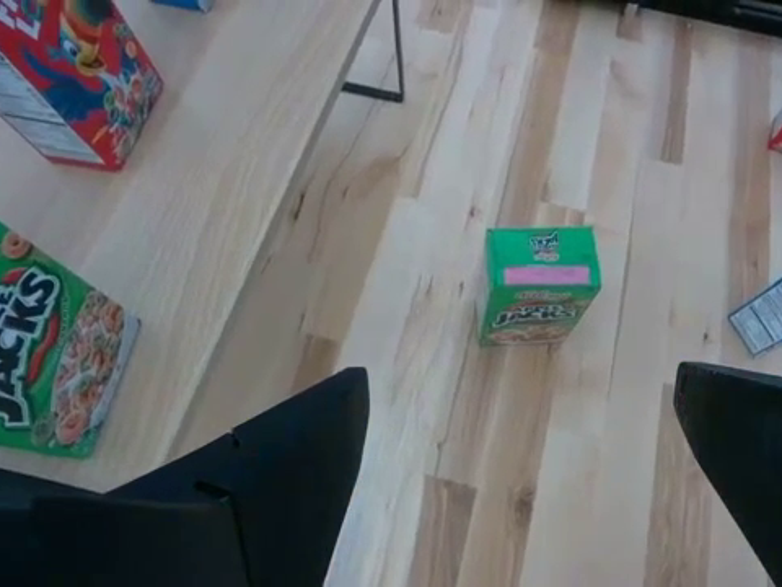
TCP aim correction toward the red box at pixel (49, 57):
Left by 21.4 centimetres, up by 7.8 centimetres
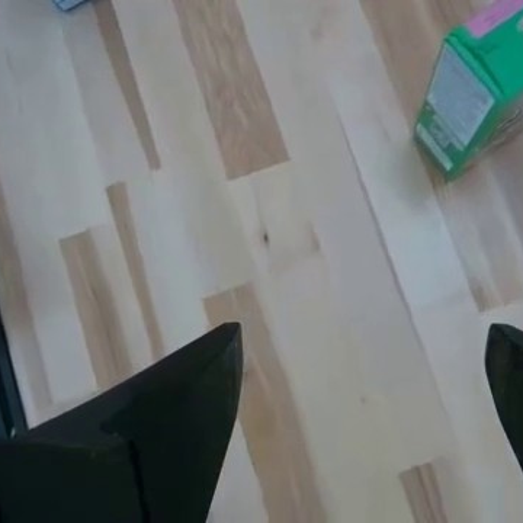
TCP aim correction toward the green cereal box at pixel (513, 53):
Right by 7.5 centimetres, up by 7.2 centimetres
